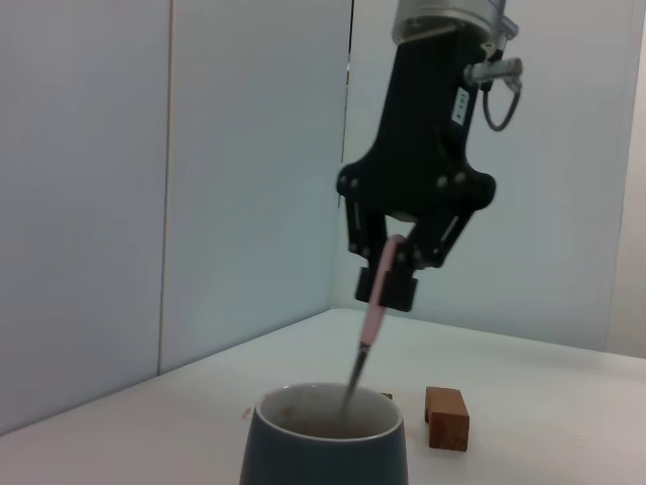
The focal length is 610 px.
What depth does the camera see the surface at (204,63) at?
Its depth is about 647 millimetres.

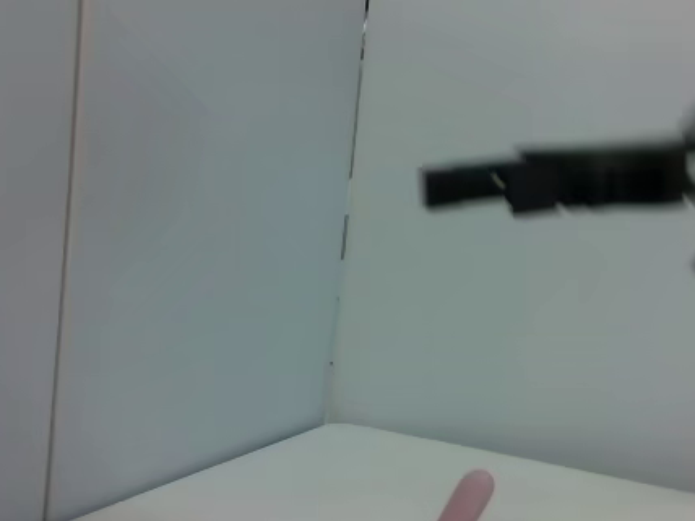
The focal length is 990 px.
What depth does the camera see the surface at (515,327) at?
Its depth is about 933 millimetres.

